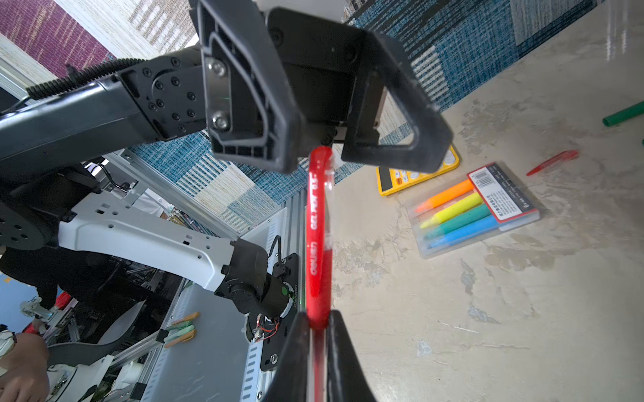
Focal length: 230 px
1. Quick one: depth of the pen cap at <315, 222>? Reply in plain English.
Approximately 3in.
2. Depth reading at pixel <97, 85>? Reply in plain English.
I'd say 7in.
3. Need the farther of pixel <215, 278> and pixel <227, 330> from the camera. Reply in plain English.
That's pixel <227, 330>.
